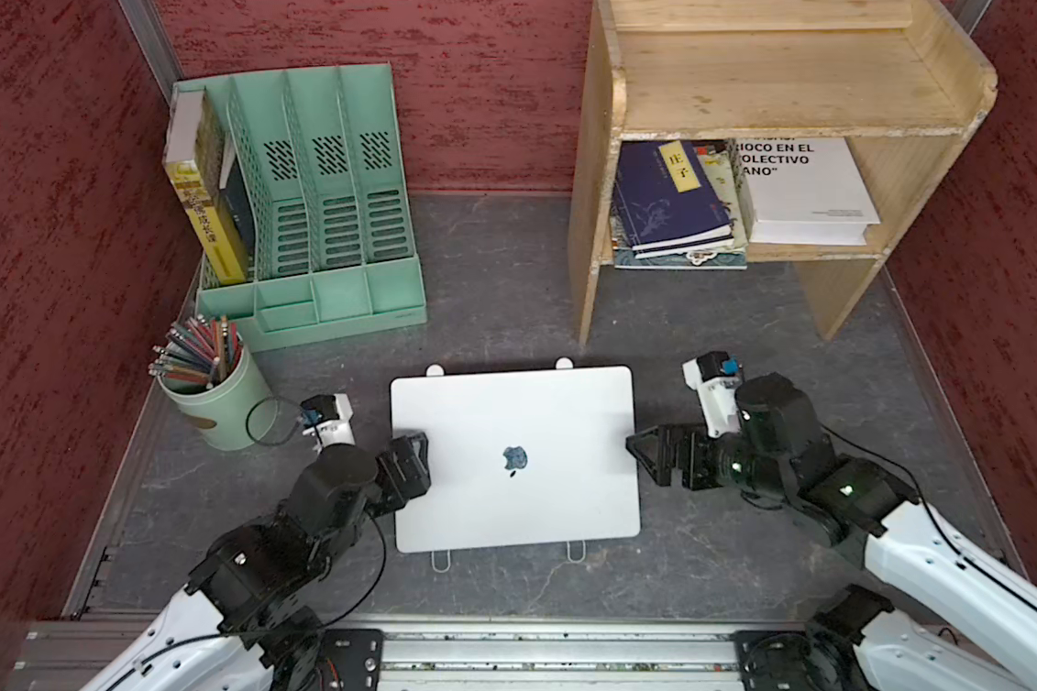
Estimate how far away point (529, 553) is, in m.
0.84
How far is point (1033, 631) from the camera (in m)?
0.47
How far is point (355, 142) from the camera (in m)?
1.15
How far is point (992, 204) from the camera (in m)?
0.94
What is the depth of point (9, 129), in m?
0.74
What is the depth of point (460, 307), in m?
1.07
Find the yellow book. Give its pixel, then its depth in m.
(184, 144), 0.913 m
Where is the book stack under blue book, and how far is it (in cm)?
(734, 257), 86.3 cm
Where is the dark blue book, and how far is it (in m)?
(667, 203), 0.888 m
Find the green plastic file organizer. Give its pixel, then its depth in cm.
(314, 160), 116.5 cm
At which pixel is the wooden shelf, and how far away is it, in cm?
(906, 82), 75.8 cm
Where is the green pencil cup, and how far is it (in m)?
(230, 412), 0.844 m
